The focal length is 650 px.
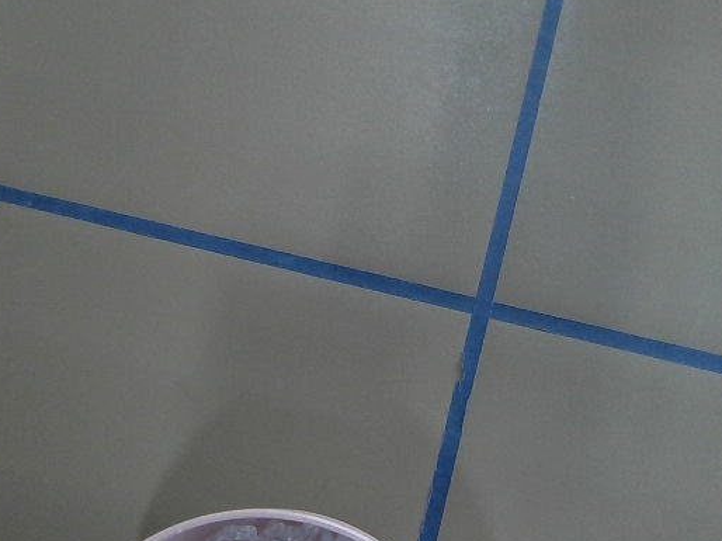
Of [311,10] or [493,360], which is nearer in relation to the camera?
[493,360]

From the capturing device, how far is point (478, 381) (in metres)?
0.376

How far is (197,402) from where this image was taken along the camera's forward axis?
38.6cm

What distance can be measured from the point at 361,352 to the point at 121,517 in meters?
0.172

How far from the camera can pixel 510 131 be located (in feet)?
1.301

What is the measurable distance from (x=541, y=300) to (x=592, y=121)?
0.113m

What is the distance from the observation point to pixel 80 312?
1.313ft

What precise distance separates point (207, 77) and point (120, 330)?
16.8 cm

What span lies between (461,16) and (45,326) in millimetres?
322

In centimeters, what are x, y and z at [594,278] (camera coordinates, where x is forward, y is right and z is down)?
(37.9, 13.7, 0.5)

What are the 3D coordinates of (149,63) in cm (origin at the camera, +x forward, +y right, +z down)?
(42.1, -13.6, -13.3)

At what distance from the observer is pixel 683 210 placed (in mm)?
382

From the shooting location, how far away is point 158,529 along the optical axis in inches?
14.84

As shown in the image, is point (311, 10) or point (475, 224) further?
point (311, 10)

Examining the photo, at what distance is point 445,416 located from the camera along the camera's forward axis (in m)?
0.374

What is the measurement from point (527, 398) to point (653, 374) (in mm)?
73

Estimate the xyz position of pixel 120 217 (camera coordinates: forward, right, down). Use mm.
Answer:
(407, -150, -33)

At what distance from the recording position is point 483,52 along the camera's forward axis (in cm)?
40.5

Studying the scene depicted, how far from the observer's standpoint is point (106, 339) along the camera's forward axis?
0.396 metres

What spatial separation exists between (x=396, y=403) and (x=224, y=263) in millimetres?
135

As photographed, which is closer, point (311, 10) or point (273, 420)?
point (273, 420)
